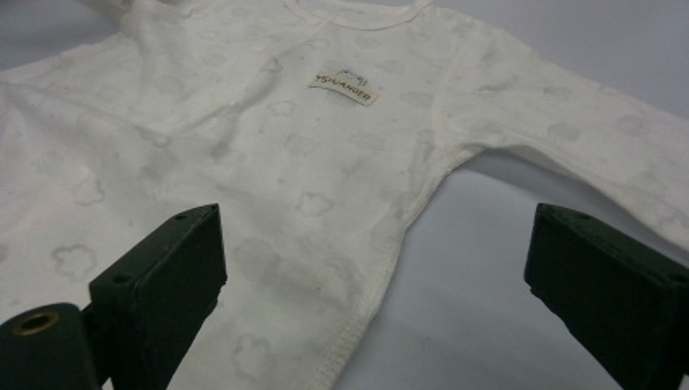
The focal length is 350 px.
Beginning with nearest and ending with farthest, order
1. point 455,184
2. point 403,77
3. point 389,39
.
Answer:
point 455,184, point 403,77, point 389,39

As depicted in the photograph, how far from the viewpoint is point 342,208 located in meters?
0.148

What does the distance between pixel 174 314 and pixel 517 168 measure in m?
0.150

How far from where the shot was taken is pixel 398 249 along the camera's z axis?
13.4cm

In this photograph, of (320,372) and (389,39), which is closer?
(320,372)

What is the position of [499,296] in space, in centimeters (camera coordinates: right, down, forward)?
(5.5, 3.5, 12.3)

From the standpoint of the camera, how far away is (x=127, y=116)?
0.192 m

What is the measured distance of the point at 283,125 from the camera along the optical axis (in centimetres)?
18.5

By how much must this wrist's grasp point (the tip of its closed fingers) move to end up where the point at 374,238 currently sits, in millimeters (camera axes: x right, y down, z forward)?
(3, 8, 26)

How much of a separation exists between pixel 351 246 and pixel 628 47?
23.1cm

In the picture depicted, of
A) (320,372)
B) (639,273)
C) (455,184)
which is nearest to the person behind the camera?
(639,273)

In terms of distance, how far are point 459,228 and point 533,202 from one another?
3.6cm

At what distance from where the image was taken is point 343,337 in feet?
0.372

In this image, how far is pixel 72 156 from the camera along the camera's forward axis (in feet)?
0.553

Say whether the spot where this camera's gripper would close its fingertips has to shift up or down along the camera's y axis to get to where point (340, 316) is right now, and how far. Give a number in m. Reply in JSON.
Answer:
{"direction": "down", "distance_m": 0.032}

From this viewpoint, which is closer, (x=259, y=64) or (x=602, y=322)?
(x=602, y=322)

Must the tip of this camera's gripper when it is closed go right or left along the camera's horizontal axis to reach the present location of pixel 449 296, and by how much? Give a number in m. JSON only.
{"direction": "right", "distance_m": 0.028}

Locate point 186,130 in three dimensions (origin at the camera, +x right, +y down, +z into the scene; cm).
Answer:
(-7.9, -3.3, 17.8)

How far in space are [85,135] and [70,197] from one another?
29 mm

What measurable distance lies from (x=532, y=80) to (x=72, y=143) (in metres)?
0.246

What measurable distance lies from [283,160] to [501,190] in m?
0.099

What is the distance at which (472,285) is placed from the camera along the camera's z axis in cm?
12.6

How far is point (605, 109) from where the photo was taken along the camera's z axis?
0.608 ft

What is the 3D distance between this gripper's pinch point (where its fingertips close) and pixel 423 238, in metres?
0.036

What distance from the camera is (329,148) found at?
172 mm

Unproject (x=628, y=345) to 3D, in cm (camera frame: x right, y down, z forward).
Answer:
(5.4, 2.8, 6.6)

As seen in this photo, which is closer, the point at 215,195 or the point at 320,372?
the point at 320,372
